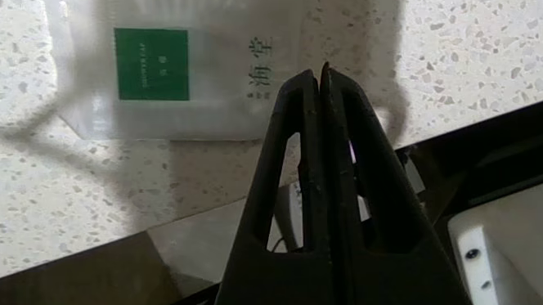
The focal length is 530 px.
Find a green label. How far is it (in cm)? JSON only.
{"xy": [149, 48], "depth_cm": 20.8}
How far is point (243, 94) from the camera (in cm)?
21.5
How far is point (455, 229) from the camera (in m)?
0.375
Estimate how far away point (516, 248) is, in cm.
33.6
